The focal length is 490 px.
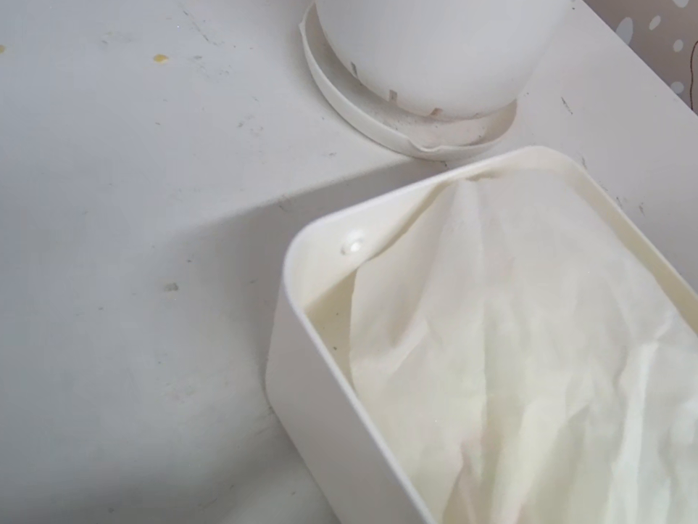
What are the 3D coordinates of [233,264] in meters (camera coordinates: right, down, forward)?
(-0.040, 0.002, 0.191)

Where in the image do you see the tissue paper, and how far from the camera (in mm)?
(562, 394), 106 mm

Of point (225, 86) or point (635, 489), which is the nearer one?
point (635, 489)

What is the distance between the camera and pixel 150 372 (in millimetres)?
162

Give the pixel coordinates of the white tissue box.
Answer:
(336, 363)

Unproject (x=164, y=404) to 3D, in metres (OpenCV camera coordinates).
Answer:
(-0.054, 0.041, 0.157)

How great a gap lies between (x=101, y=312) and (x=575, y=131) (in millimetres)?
274

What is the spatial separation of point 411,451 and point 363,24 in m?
0.167

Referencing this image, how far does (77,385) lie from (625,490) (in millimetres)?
151

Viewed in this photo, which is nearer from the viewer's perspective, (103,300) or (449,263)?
(449,263)

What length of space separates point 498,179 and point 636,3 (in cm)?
43.6

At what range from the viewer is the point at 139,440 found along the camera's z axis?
5.92 inches

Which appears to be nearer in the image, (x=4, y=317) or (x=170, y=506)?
(x=170, y=506)

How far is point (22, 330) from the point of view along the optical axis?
163 millimetres

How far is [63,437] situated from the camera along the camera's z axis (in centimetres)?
14.8

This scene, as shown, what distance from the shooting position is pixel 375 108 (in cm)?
23.3

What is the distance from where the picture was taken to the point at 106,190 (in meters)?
0.198

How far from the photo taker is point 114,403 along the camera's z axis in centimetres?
15.5

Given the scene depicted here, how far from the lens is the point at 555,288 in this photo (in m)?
0.125
